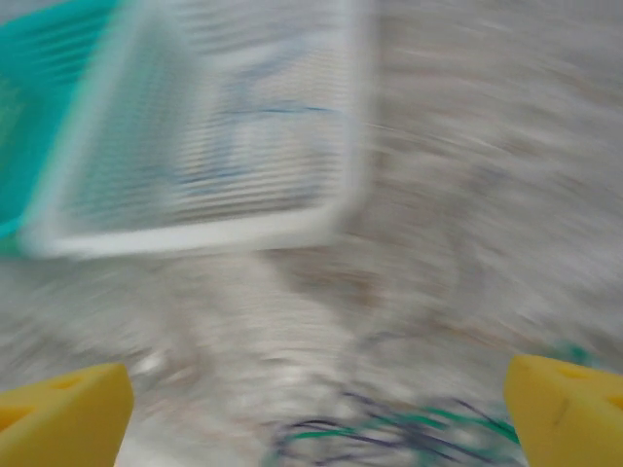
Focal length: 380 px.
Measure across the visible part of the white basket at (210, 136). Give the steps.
Actual size ≈ 28.0 cm
Edge pixels: (62, 128), (361, 128)
Apparent size = 361 - 62 = 299 px
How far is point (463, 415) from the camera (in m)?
0.244
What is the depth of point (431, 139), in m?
0.350
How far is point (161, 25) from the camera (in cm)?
44.4
